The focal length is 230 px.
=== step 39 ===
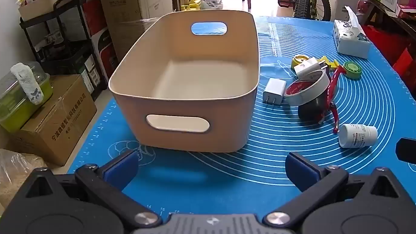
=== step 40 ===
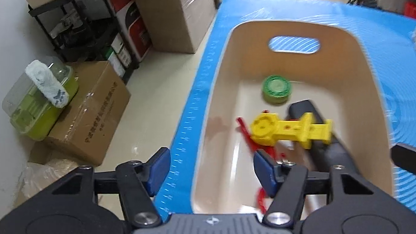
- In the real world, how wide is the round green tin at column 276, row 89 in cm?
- 5.0 cm
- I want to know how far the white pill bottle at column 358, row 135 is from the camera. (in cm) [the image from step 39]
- 28.6 cm
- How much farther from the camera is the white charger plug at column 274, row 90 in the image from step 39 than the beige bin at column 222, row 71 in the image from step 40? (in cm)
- 11.1 cm
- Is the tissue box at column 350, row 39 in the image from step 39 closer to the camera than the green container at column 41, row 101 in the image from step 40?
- yep
